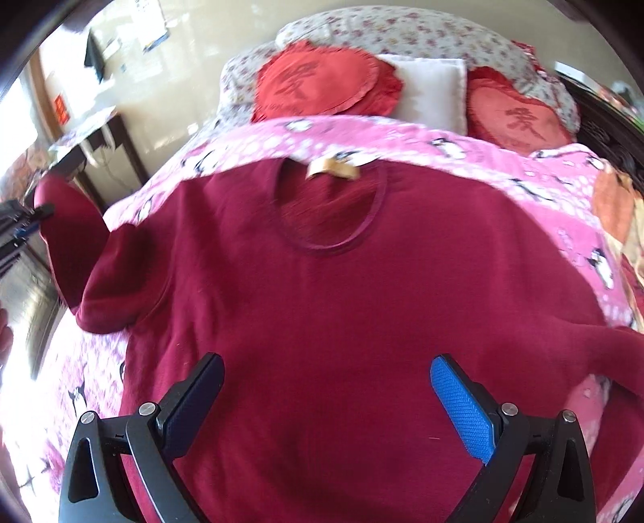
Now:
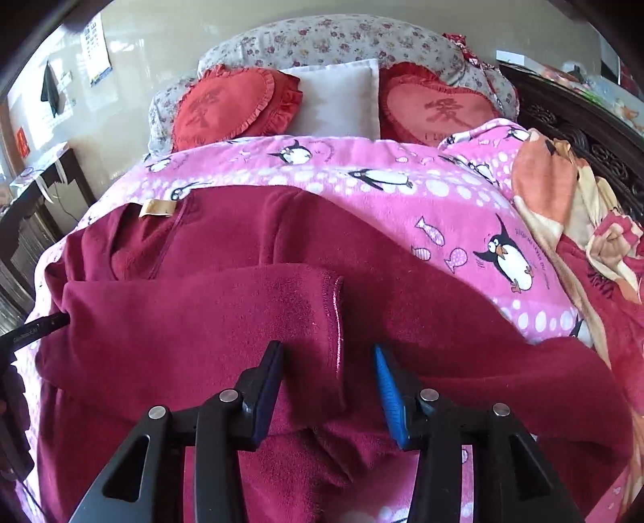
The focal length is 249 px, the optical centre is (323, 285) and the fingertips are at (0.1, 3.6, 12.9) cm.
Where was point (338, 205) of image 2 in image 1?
[521, 209]
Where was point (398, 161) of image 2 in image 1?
[527, 174]
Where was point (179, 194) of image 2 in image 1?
[345, 159]
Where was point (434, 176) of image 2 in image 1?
[559, 195]
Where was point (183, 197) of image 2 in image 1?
[362, 164]
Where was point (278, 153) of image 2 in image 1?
[431, 142]
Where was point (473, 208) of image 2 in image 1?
[586, 227]
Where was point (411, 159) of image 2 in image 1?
[536, 174]
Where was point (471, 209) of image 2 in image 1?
[585, 227]
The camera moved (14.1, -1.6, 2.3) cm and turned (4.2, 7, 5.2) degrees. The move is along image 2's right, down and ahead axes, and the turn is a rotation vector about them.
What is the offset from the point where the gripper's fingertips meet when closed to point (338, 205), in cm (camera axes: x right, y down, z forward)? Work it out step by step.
Same point in image 1: (521, 209)
Lens distortion: too large to triangulate
Estimated depth ≈ 17.7 cm
Right of the camera ≈ 1.1 cm
Down from the camera ≈ -6.0 cm
From the fingertips = (right, down, depth) − fingertips = (1.1, -6.0, 17.7) − (0.1, 3.6, 12.9) = (1.0, -9.6, 4.8) cm
If I closed now, would that point be between the fingertips? no
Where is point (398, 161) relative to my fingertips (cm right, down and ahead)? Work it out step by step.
Same point in image 1: (527, 174)
Lens distortion: too large to triangulate
Estimated depth ≈ 22.9 cm
Right of the camera ≈ 7.8 cm
Down from the camera ≈ -13.0 cm
From the fingertips = (right, down, depth) − fingertips = (7.8, -13.0, 22.9) − (0.1, 3.6, 12.9) = (7.7, -16.6, 10.0) cm
If I closed now, would that point be between the fingertips? no
